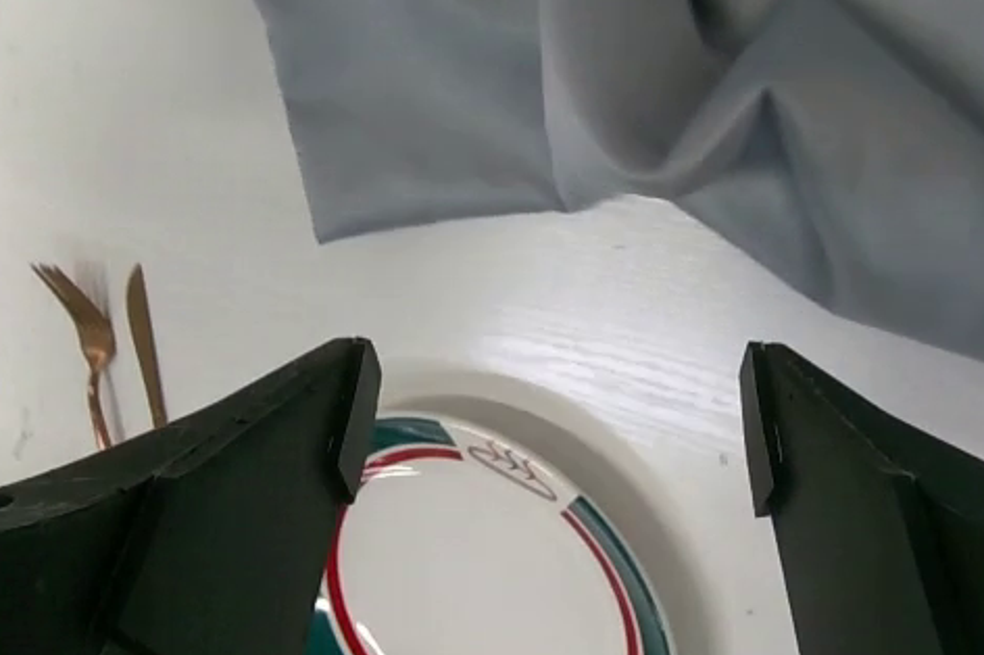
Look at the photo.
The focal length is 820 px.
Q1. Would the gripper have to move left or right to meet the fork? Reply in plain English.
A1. Left, that's it.

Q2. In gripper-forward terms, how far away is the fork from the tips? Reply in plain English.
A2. Close to 16.5cm.

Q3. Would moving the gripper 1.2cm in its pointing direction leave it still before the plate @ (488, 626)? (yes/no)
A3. yes

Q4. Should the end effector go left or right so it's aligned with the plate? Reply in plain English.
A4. Should be left.

